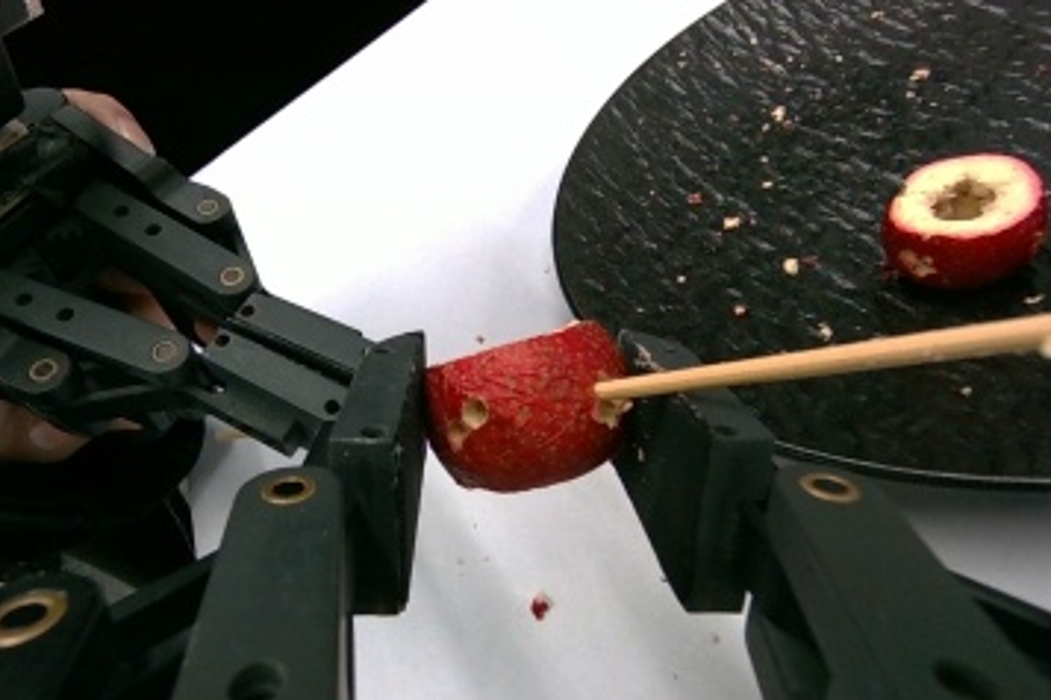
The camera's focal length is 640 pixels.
The red cored fruit at column 522, row 425 lies at a distance from the black plate at column 769, row 125 of about 7 inches.
The estimated depth of the red cored fruit at column 522, row 425 from the camera is 3 inches.
Width-wise, the red cored fruit at column 522, row 425 comes in at 1 inch.
From where the picture was taken, the black plate is about 8 inches away.
